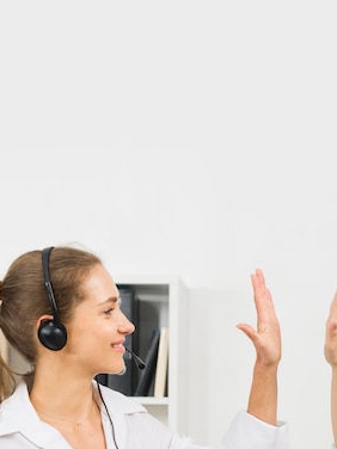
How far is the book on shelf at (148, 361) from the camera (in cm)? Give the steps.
Edges: (156, 330), (142, 397)
Real size ≈ 24.8 cm
Size in the image = √((156 − 142)² + (397 − 330)²) = 68 px
Focal length ≈ 980 px
Distance from the camera = focal length × real size ÷ size in the image = 980 × 24.8 ÷ 68 = 357.4 cm
